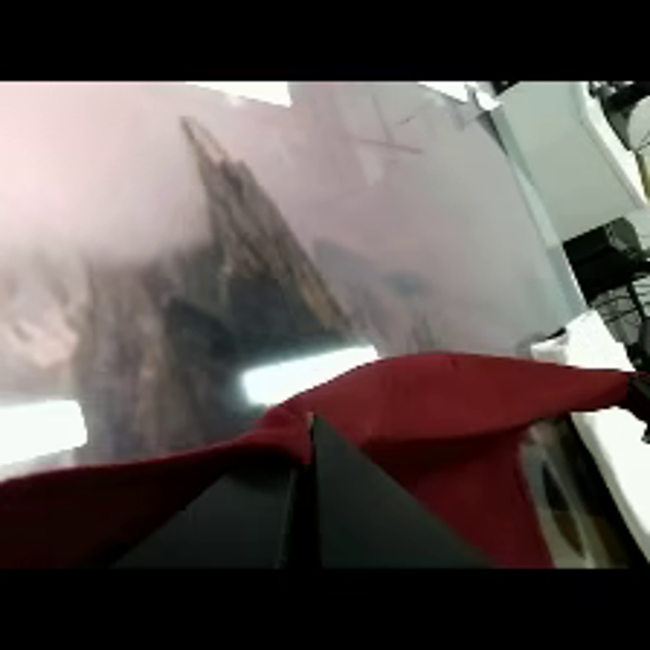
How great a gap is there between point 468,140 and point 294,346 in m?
0.63

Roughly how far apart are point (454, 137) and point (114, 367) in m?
0.74

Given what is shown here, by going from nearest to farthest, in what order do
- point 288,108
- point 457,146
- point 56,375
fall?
1. point 56,375
2. point 288,108
3. point 457,146

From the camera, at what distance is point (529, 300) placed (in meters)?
1.01

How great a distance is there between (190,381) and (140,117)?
221mm

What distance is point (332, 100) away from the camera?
2.589ft

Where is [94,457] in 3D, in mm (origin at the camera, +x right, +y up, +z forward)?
(-121, -70, 404)

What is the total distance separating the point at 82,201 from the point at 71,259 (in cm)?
5.1

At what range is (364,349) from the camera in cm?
65.2

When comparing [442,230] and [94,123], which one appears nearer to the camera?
[94,123]

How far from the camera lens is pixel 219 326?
522mm

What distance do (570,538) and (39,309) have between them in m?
0.67

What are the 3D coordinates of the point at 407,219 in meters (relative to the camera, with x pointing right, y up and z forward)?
(0.123, 0.137, 0.819)

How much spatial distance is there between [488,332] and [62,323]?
0.58 m

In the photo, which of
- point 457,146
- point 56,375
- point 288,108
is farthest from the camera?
point 457,146

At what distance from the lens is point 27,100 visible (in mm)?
472

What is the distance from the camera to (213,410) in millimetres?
486

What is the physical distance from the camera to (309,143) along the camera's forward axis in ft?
2.36

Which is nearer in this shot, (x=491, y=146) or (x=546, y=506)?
(x=546, y=506)

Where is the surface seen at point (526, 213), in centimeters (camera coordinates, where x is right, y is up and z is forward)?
(36.7, 20.2, 114.4)

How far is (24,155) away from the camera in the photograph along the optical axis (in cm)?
45.3

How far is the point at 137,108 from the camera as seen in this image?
0.55 metres

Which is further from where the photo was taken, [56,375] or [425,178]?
[425,178]
